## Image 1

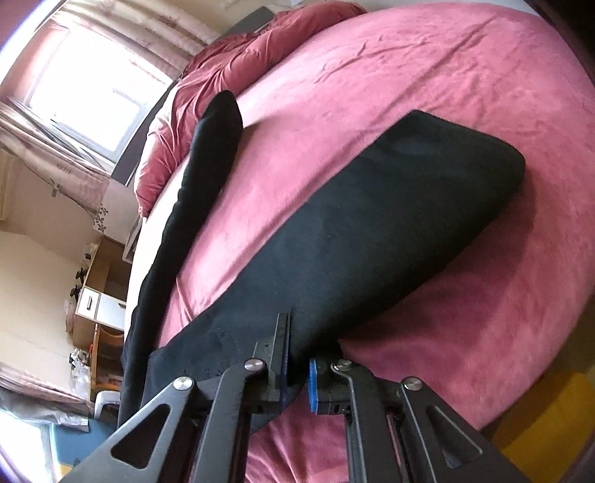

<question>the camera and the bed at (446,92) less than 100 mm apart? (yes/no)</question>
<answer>no</answer>
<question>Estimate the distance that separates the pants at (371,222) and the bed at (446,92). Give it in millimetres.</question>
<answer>about 227 mm</answer>
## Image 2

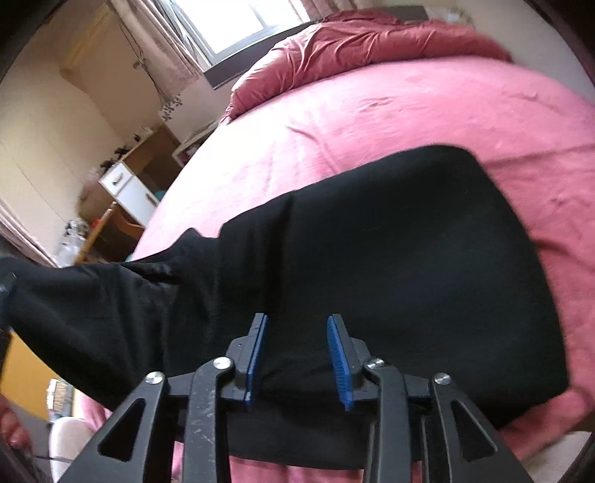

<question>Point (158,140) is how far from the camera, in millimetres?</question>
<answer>about 1737 mm</answer>
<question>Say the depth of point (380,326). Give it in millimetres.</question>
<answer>about 128 mm</answer>
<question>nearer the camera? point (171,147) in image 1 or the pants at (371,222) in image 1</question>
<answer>the pants at (371,222) in image 1</answer>
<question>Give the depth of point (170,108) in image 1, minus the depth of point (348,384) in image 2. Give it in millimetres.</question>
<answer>848 mm</answer>
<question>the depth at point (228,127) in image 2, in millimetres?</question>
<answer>about 861 mm</answer>
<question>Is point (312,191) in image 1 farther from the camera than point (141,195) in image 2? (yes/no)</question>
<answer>no</answer>
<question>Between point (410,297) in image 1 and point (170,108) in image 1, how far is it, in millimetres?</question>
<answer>about 1391 mm</answer>
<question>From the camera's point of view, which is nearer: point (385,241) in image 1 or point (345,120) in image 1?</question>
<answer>point (385,241) in image 1</answer>
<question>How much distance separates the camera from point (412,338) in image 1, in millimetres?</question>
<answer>about 135 mm</answer>
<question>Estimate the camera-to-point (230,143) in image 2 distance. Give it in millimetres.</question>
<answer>about 621 mm</answer>
